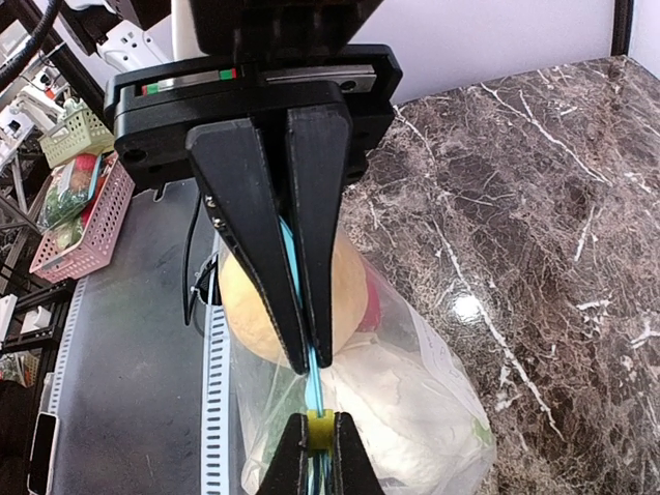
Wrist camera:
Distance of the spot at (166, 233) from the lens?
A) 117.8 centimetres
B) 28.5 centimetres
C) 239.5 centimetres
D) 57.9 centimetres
D

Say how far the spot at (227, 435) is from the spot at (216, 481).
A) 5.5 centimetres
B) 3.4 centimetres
A

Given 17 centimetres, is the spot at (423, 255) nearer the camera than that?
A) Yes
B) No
B

